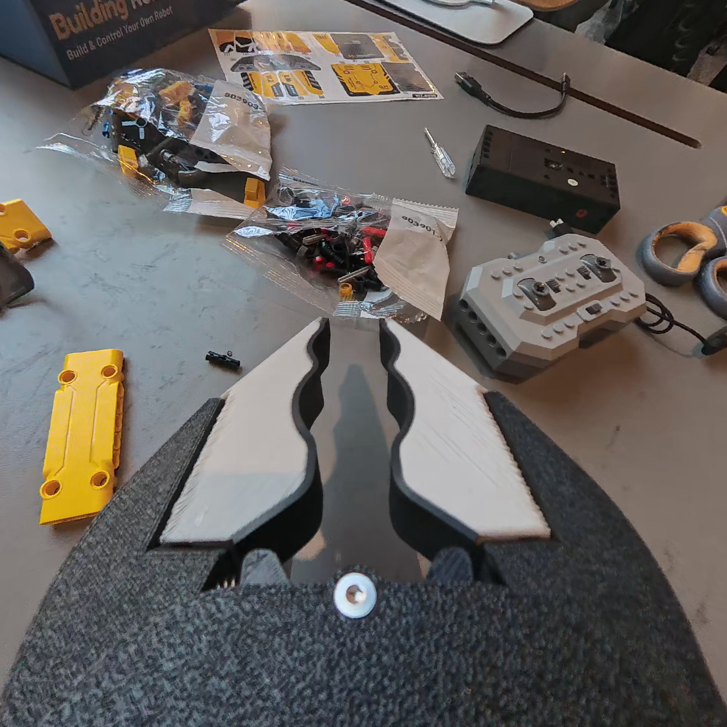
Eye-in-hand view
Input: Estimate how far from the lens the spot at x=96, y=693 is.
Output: approx. 42 millimetres
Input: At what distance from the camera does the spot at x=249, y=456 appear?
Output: approx. 78 millimetres
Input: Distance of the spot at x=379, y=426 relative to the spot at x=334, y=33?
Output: approx. 418 millimetres
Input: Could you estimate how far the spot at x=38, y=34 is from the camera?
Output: approx. 237 millimetres
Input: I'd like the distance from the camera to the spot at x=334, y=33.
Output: approx. 373 millimetres
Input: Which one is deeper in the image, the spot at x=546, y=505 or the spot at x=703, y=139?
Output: the spot at x=703, y=139
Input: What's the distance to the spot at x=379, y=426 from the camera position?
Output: approx. 180 millimetres
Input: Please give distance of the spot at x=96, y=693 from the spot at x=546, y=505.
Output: approx. 71 millimetres
